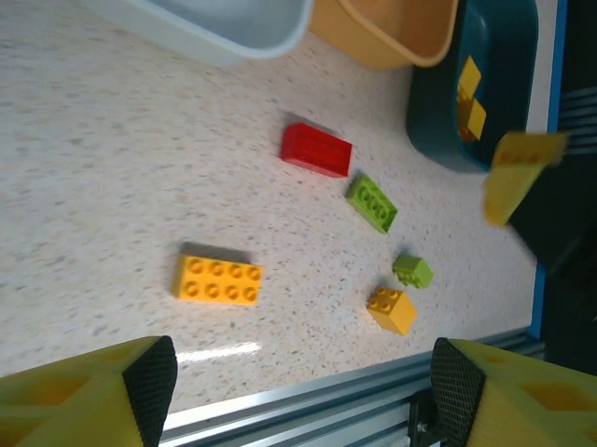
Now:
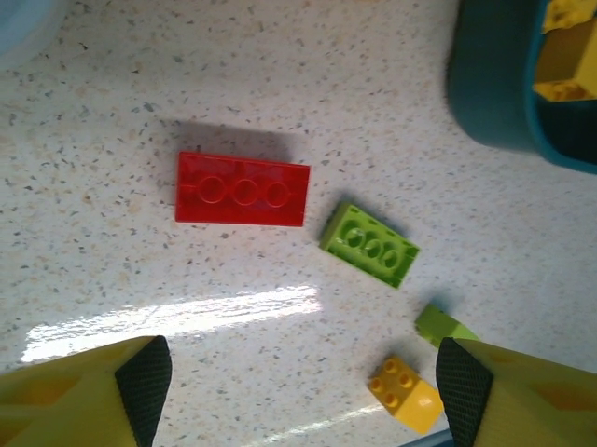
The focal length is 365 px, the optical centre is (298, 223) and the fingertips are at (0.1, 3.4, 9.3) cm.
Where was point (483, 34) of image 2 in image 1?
[428, 93]
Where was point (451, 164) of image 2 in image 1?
[409, 167]
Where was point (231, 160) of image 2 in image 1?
[316, 132]
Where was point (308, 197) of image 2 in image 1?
[350, 160]
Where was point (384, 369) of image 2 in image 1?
[377, 292]
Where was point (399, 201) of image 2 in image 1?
[384, 183]
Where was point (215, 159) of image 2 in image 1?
[309, 129]
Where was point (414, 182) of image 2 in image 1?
[391, 173]
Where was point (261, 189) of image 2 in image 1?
[327, 152]
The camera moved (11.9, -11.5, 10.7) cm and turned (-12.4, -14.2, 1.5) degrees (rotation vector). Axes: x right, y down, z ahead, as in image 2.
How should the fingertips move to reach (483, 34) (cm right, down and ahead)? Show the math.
Same point in image 1: (428, 93)
Lens distortion: small
Without the rotation = (428, 93) rotated by (12.4, 14.2, -1.5) degrees = (562, -39)
Disparity in x = 562 − 483 = 79 px
Pixels from centre = 562 − 298 = 264 px
Depth = (focal length × move right − pixels from centre × move ahead) / disparity = (365 × 11.9 − 264 × 10.7) / 79 = (4343.5 − 2824.8) / 79 = 1518.7 / 79 = 19.2 cm
Right of the camera ≈ 9.9 cm
Down from the camera ≈ -10.1 cm
Offset = (right, down, depth) − fingertips = (9.9, -10.1, 19.2) − (0.1, 3.4, 9.3) = (9.8, -13.5, 9.9) cm
Would the fingertips close on that exact spot? no
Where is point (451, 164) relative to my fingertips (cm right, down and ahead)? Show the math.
Same point in image 1: (409, 167)
Lens distortion: small
Without the rotation = (409, 167) rotated by (12.4, 14.2, -1.5) degrees = (527, 64)
Disparity in y = 64 − 164 = -100 px
Pixels from centre = 64 − 223 = -159 px
Depth = (focal length × move down − pixels from centre × move ahead) / disparity = (365 × (-11.5) − (-159) × 10.7) / (-100) = (-4197.5 − (-1701.3)) / (-100) = -2496.2 / (-100) = 25.0 cm
Right of the camera = (x − centre x) × depth / focal length = (451 − 298) × 25.0 / 365 = 10.5 cm
Down from the camera = (y − centre y) × depth / focal length = (164 − 223) × 25.0 / 365 = -4.0 cm
Offset = (right, down, depth) − fingertips = (10.5, -4.0, 25.0) − (0.1, 3.4, 9.3) = (10.4, -7.4, 15.7) cm
Would the fingertips close on that exact spot? no
